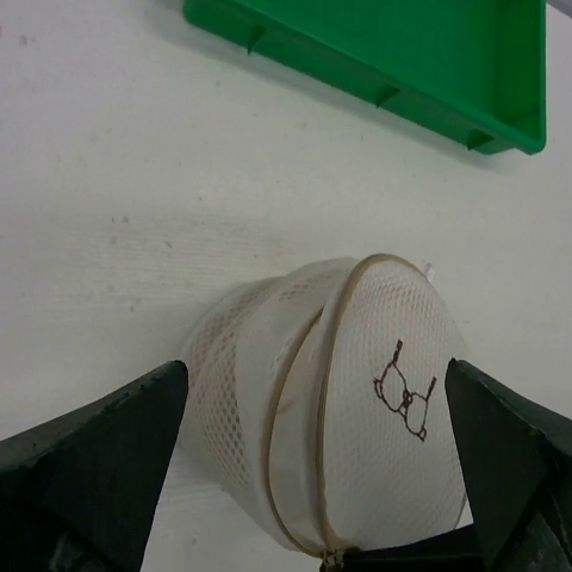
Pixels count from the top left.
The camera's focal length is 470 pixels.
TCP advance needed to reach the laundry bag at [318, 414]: 0.9cm
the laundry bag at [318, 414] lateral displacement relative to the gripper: left: 0.4cm
